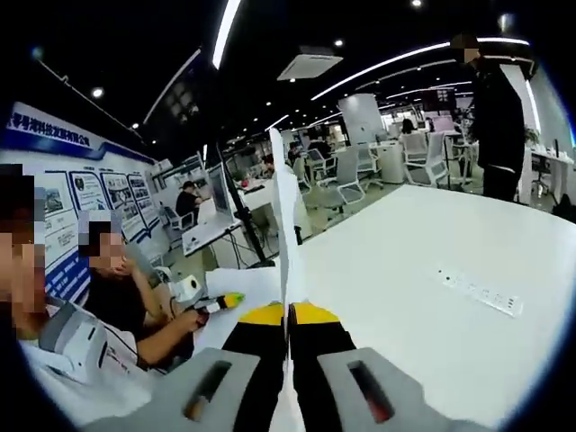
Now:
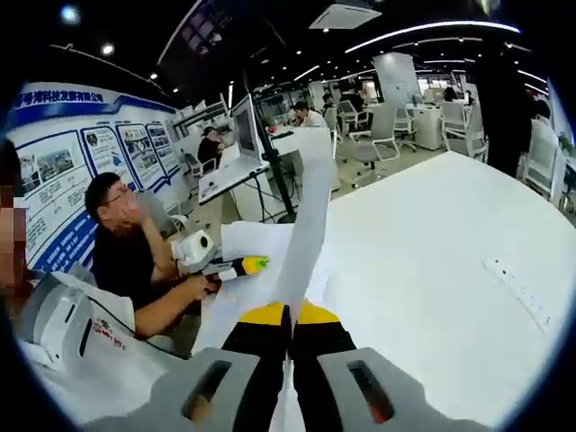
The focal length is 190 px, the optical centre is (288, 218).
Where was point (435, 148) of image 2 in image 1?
[400, 181]
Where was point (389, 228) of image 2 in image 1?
[339, 264]
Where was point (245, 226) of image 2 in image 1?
[225, 271]
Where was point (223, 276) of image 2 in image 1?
[210, 309]
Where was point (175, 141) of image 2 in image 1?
[154, 193]
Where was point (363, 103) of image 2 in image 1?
[330, 149]
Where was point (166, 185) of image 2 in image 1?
[147, 238]
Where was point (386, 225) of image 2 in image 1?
[337, 262]
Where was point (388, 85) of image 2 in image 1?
[353, 127]
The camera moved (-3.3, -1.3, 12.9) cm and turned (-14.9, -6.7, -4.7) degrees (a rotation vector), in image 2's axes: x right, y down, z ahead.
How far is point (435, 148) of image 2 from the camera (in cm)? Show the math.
In image 1: (400, 181)
Lens distortion: too large to triangulate
Depth by eye ≈ 238.8 cm
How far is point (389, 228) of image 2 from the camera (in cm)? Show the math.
In image 1: (339, 264)
Lens distortion: too large to triangulate
Depth by eye ≈ 40.7 cm
